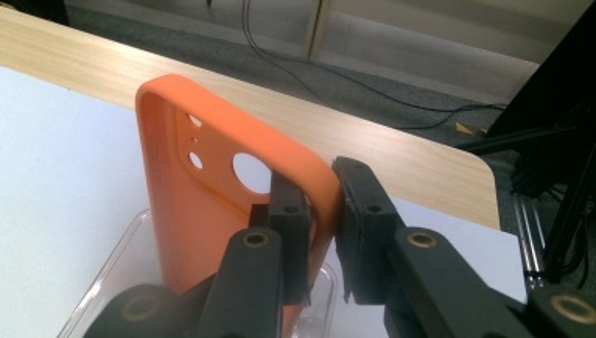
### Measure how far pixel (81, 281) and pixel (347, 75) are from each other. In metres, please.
1.43 metres

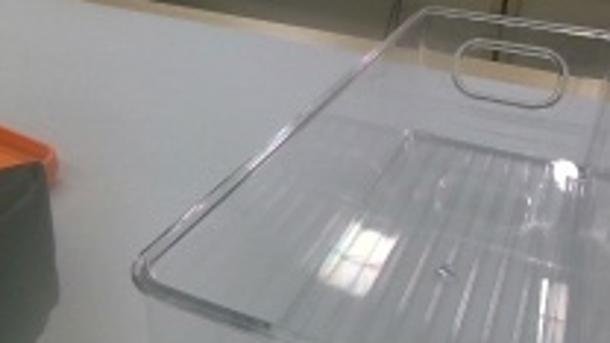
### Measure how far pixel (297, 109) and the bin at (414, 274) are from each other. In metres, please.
0.16 metres

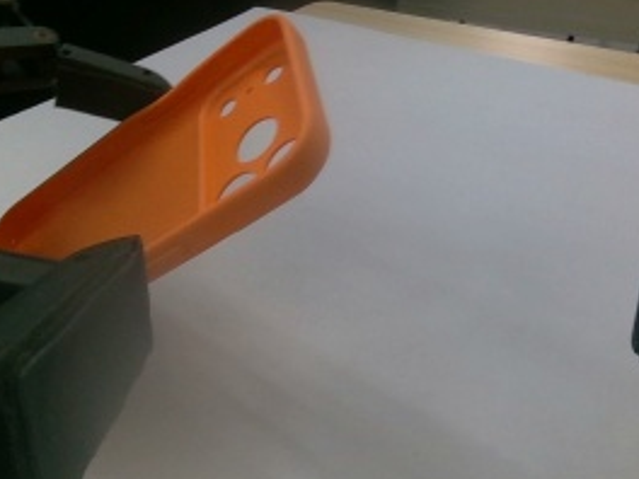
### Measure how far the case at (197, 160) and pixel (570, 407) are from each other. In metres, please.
0.17 metres

